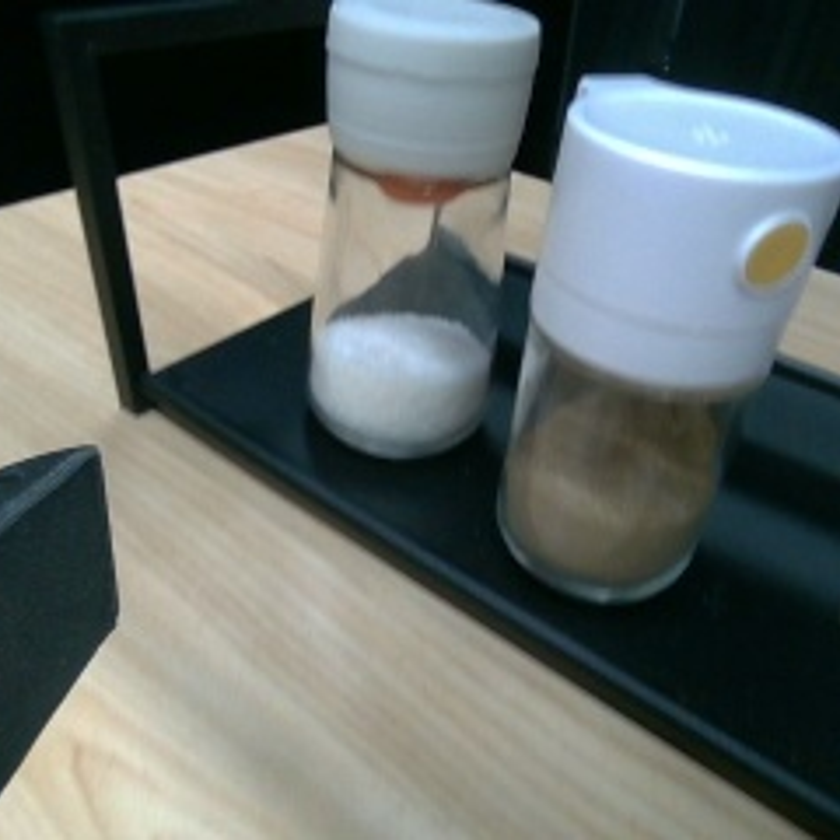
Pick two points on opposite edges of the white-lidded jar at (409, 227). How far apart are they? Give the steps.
Physical size ≈ 5.2 cm
Edges: (328, 223), (502, 232)
Size in the image = sqrt((502 - 328)^2 + (232 - 223)^2) = 174 px
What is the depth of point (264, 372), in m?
0.30
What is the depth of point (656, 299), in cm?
15.6
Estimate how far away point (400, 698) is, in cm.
20.3
